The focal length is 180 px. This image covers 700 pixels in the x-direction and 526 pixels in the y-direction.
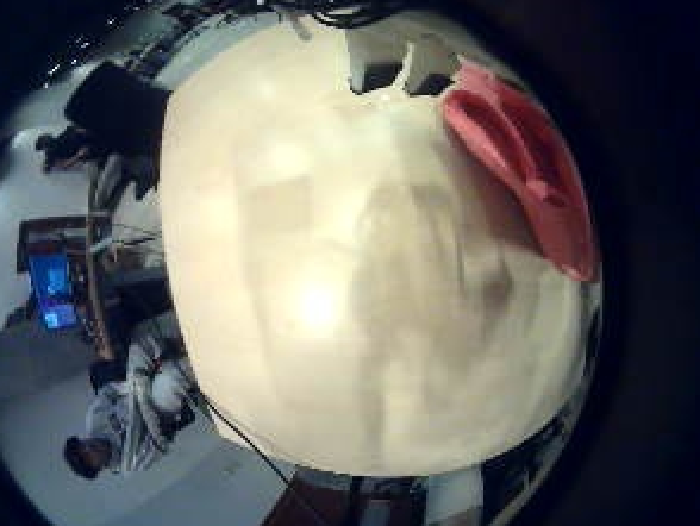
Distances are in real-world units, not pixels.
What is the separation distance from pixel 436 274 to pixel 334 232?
0.09m

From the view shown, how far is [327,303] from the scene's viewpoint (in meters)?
0.15

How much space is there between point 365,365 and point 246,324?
13.0cm

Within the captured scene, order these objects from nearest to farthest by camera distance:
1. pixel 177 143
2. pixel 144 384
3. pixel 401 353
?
pixel 401 353 → pixel 177 143 → pixel 144 384

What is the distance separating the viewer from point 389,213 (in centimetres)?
14.4

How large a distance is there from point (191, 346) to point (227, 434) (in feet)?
0.62

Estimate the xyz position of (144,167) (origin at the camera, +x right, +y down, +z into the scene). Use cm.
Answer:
(-76.1, -46.3, 35.9)

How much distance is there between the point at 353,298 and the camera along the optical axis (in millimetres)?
148

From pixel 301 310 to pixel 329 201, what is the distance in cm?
9.9

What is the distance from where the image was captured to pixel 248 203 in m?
0.16

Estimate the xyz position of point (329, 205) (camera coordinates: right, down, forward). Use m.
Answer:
(-0.015, -0.048, 0.150)

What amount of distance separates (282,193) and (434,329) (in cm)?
17.5

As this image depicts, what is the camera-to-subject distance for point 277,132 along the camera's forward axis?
0.505 feet

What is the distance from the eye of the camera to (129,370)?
350mm

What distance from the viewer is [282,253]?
155mm

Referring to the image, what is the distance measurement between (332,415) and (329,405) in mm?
15

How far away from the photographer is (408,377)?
0.471 feet

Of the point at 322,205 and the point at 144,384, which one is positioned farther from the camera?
the point at 144,384

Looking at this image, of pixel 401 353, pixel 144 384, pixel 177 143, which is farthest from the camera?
pixel 144 384

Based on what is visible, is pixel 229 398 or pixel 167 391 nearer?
pixel 229 398

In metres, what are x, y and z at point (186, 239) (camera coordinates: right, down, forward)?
(-0.209, -0.042, 0.171)

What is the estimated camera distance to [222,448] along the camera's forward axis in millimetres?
765
